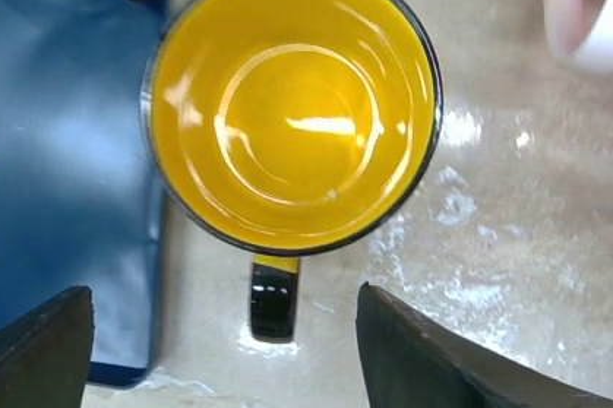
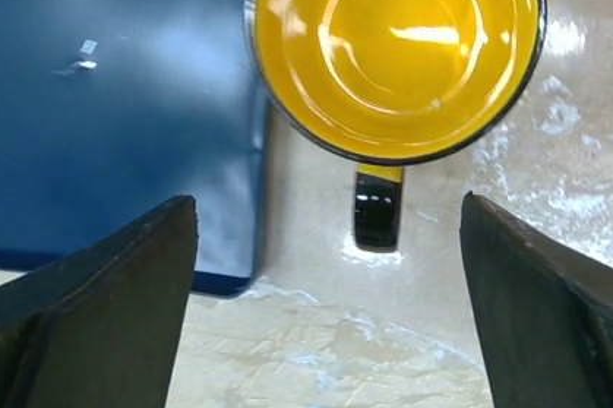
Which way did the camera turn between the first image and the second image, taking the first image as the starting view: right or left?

left

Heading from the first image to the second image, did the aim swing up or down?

down

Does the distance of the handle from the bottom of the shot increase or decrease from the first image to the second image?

increase

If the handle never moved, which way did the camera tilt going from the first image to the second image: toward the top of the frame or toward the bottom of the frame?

toward the bottom of the frame

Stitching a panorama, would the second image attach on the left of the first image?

yes

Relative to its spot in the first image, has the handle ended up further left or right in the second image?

right

